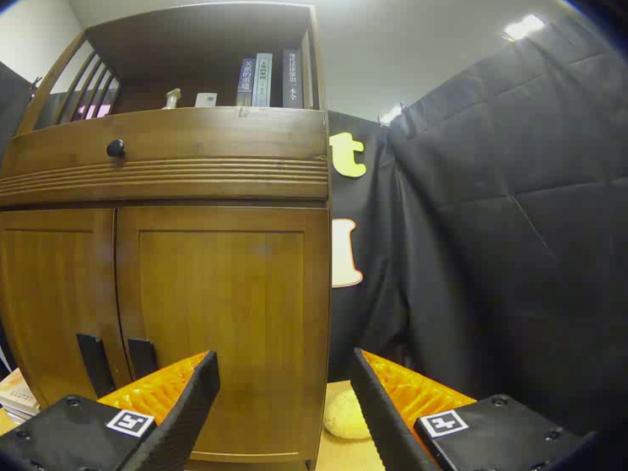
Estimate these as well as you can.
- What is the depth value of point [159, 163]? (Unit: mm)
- 300 millimeters.
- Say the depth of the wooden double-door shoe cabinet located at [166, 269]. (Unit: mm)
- 297 millimeters.
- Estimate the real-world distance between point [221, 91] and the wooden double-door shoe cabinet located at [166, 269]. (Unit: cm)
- 76.7 centimeters.
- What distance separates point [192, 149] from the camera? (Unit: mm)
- 312 millimeters.
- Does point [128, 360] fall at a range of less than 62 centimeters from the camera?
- Yep.
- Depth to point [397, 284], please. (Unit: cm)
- 105.9 centimeters.
